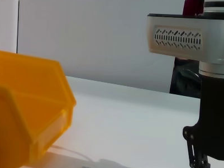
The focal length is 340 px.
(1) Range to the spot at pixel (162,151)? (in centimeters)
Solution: 54.1cm or so.
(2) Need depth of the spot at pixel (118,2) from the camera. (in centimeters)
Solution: Roughly 78.7cm.
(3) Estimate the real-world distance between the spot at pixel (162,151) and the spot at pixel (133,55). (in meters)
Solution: I'd say 0.334m.
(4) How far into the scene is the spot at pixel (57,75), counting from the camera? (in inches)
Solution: Close to 20.1in.
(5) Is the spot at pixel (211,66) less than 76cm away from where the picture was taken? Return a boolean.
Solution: true
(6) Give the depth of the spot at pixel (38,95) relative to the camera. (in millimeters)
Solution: I'd say 528mm.
